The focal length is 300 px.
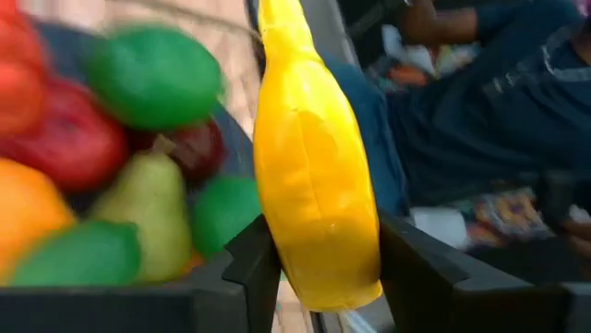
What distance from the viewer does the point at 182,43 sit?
0.641 feet

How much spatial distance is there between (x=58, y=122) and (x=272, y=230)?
0.565 ft

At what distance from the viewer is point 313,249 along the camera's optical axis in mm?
82

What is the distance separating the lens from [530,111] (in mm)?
585

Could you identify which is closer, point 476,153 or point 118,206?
point 118,206

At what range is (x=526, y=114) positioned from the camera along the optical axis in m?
0.590

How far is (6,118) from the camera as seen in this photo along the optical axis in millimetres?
137

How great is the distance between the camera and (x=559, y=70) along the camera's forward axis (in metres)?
0.548

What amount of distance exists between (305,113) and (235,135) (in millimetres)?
297

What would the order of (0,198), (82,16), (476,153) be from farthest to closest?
(476,153)
(82,16)
(0,198)

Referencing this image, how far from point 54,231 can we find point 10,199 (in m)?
0.026

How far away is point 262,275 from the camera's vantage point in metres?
0.071

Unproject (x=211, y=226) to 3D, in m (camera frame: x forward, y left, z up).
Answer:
(0.197, 0.057, -0.037)

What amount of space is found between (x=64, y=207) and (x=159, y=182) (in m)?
0.053

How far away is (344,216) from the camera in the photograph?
77mm

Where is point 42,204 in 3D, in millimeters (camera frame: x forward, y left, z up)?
(159, 138, -19)

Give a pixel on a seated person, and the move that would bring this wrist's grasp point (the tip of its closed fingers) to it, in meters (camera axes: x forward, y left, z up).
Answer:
[480,102], offset (0.533, -0.386, 0.164)

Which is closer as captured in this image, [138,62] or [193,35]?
[138,62]
